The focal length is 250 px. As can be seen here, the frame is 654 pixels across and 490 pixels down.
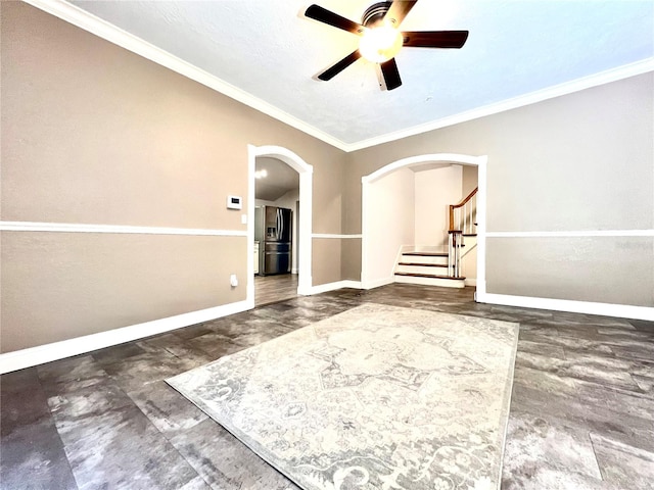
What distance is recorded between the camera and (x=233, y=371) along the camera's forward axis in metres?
1.74

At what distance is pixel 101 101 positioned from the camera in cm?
221

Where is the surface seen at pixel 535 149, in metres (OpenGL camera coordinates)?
(2.82, 1.29, -3.39)

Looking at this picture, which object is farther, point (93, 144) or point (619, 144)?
point (619, 144)

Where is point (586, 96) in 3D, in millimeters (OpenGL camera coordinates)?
(3180, 1825, -3088)

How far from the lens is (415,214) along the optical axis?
23.6 ft

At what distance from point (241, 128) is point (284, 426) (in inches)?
130

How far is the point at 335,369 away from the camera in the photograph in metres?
1.77

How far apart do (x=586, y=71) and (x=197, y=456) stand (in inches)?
194

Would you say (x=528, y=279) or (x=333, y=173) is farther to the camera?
(x=333, y=173)

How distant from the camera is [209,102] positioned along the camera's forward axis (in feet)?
9.73

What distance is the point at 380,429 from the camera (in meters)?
1.18

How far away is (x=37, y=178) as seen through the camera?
1916 mm

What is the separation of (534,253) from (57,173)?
205 inches

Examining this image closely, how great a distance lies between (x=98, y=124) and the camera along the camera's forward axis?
2.20 metres

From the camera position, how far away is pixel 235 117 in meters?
3.21

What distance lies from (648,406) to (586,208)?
2.67 metres

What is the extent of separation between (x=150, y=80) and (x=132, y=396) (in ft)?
9.23

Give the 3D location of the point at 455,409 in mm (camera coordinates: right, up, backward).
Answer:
(676, -869, -1325)

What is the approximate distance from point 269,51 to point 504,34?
2.23 m

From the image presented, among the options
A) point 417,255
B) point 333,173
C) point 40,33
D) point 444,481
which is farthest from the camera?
point 417,255

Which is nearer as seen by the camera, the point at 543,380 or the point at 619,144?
the point at 543,380

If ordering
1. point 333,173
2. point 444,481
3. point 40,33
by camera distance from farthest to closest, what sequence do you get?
point 333,173 > point 40,33 > point 444,481
